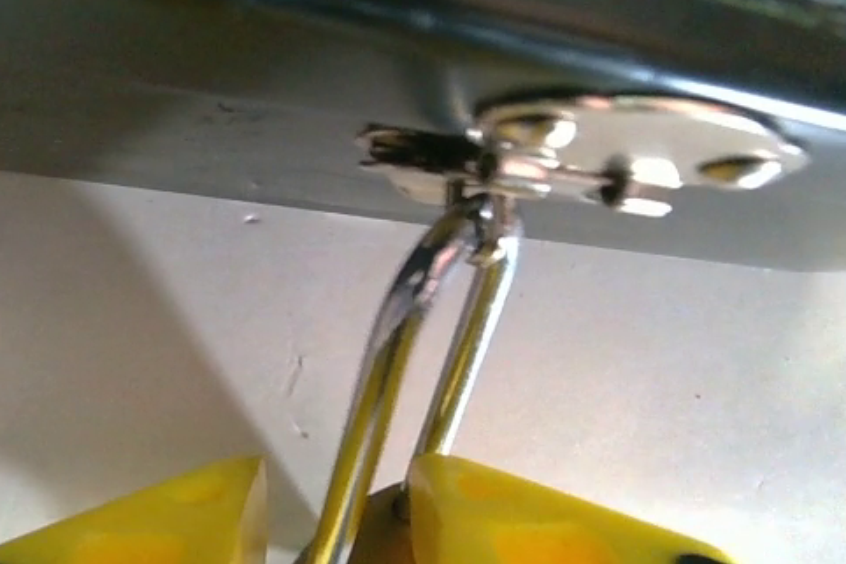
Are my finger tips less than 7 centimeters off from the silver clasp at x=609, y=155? yes
